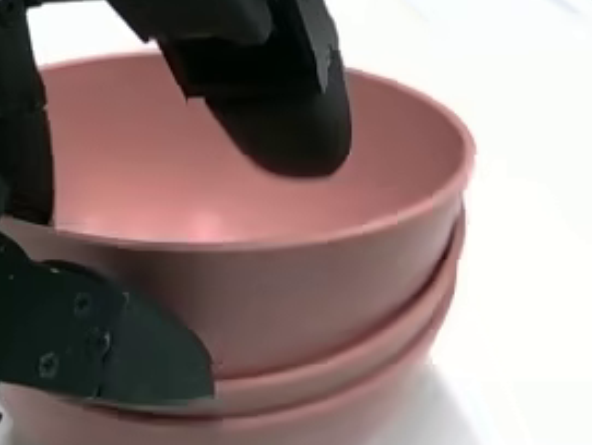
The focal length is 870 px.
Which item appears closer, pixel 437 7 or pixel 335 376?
pixel 335 376

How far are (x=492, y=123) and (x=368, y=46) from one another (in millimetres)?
96

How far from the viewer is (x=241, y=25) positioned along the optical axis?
0.445ft

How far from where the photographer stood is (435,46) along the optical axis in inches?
19.46

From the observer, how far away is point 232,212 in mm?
261

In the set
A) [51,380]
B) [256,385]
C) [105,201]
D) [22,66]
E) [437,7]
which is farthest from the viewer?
[437,7]

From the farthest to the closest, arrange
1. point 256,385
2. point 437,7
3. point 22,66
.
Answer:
1. point 437,7
2. point 256,385
3. point 22,66

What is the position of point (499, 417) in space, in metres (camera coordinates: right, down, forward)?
(0.059, 0.057, 0.270)

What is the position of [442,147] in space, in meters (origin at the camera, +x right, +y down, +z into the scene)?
(0.035, -0.019, 0.215)

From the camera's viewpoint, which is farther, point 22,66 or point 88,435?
point 88,435

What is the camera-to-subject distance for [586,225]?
359 mm

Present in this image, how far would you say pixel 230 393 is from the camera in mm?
170

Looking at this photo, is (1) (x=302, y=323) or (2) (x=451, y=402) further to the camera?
(2) (x=451, y=402)

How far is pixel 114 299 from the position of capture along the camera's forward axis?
0.405 feet

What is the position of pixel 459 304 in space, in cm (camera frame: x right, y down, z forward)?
(5.5, 2.7, 31.1)

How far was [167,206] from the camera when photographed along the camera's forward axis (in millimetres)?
255

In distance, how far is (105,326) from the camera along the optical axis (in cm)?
12.2

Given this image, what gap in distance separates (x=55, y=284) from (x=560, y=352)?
220 millimetres

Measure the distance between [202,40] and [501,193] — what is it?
0.811 ft

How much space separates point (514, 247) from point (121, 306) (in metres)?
0.241

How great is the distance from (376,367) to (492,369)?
0.108 m

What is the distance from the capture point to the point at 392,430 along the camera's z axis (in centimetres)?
26.1

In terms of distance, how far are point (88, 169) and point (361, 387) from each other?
10.1cm
